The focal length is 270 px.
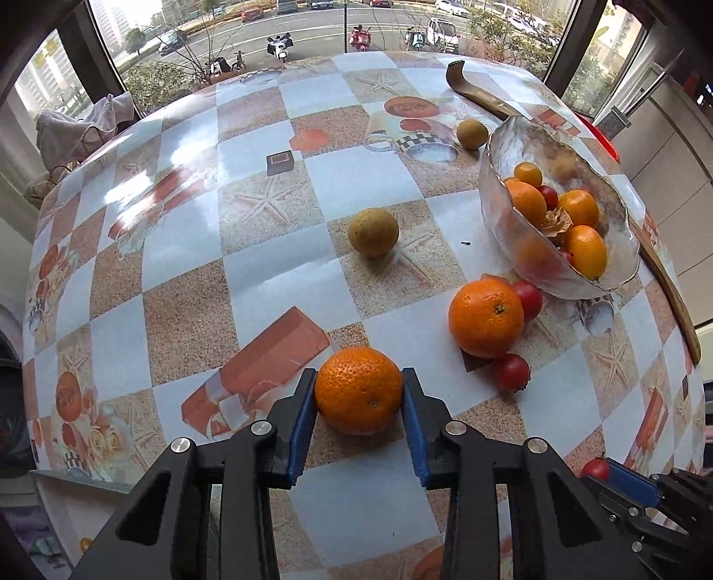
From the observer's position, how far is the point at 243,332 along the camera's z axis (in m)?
0.138

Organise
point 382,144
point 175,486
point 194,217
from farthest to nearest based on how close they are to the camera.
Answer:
point 382,144 > point 194,217 > point 175,486

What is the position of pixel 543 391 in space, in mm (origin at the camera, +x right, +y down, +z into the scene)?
(109, 51, 130)

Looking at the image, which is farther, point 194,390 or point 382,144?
point 382,144

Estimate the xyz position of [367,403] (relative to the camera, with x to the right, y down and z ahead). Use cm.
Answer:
(0.3, 3.6, 9.6)

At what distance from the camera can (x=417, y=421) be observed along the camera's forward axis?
8.3 centimetres

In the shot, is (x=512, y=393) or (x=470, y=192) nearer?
(x=512, y=393)

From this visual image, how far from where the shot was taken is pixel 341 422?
9.9cm

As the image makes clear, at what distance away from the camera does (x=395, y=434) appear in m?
0.124

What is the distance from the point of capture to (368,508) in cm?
11.1

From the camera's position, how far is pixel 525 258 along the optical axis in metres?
0.123

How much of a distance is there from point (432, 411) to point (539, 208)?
134 millimetres

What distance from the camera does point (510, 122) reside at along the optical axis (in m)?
0.128

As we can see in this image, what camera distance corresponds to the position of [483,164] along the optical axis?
128 mm

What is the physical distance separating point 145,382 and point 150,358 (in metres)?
0.015

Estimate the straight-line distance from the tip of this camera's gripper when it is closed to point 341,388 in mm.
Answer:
36

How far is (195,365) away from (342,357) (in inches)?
3.53

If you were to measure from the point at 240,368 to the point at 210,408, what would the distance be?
0.030 m

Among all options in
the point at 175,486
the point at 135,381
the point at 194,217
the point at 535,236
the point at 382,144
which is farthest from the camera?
the point at 382,144

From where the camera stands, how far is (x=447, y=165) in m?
0.178

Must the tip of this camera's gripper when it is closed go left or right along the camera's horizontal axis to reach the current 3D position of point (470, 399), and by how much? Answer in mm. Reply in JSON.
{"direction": "right", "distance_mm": 58}

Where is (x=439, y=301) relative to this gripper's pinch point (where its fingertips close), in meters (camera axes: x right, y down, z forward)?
(0.044, -0.036, 0.015)

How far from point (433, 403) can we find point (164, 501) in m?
0.094

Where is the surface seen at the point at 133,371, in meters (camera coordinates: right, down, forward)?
(-0.143, 0.042, 0.127)

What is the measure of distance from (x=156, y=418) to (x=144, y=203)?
6.68 inches

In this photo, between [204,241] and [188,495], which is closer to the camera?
[188,495]

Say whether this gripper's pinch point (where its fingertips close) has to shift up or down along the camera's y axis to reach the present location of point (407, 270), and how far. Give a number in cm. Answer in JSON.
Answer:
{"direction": "up", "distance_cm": 5.4}
